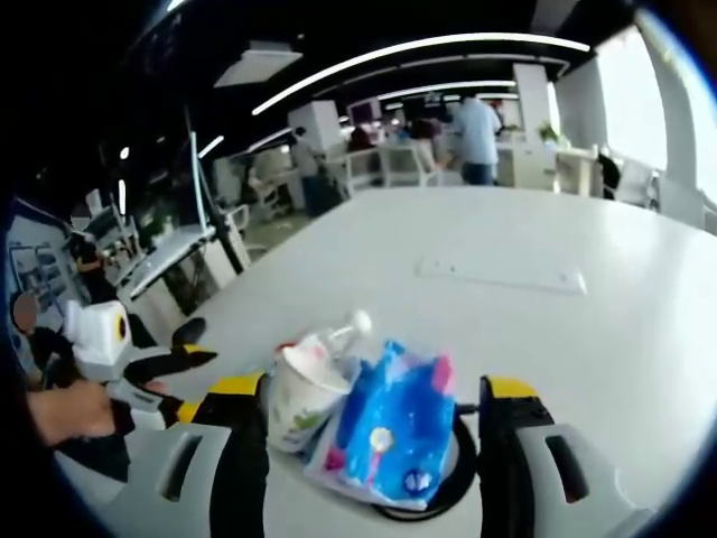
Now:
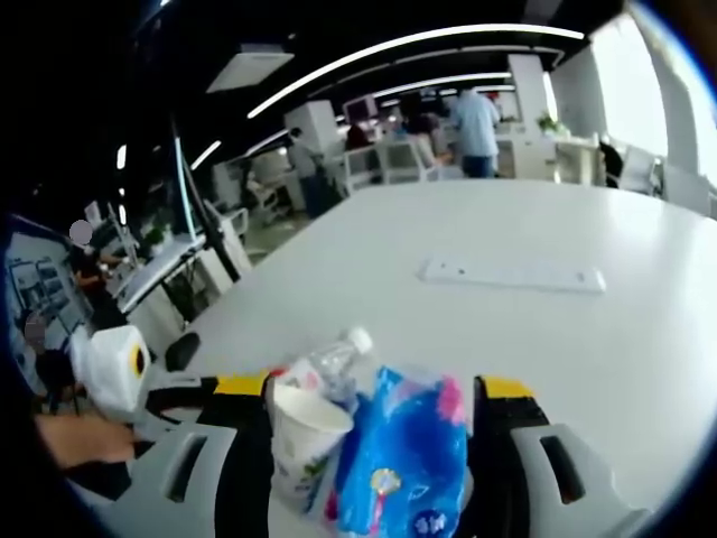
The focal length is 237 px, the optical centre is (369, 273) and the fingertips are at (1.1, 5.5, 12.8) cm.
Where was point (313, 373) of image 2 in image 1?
[320, 347]
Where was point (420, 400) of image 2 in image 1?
[417, 373]
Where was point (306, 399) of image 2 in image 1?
[312, 362]
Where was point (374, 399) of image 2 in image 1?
[377, 368]
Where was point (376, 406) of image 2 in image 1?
[379, 374]
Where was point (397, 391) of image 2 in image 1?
[399, 362]
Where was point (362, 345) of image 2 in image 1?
[363, 326]
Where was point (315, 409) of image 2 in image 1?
[320, 372]
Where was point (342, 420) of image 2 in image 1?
[343, 385]
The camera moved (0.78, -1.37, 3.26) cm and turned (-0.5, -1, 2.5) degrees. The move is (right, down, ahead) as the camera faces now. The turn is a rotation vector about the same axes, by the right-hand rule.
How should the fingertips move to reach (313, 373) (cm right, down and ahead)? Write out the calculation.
In image 1: (320, 347)
Lens distortion: too large to triangulate
Estimated depth ≈ 19.3 cm
Right of the camera ≈ -5.1 cm
Down from the camera ≈ 8.9 cm
From the fingertips = (right, down, depth) - fingertips = (-5.1, 8.9, 19.3) - (1.1, 5.5, 12.8) = (-6.2, 3.4, 6.5) cm
Would the fingertips close on that exact spot? no
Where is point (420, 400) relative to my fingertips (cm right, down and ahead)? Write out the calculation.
In image 1: (417, 373)
Lens distortion: too large to triangulate
Estimated depth ≈ 15.2 cm
Right of the camera ≈ 3.7 cm
Down from the camera ≈ 9.3 cm
From the fingertips = (right, down, depth) - fingertips = (3.7, 9.3, 15.2) - (1.1, 5.5, 12.8) = (2.6, 3.8, 2.4) cm
Would the fingertips close on that exact spot? no
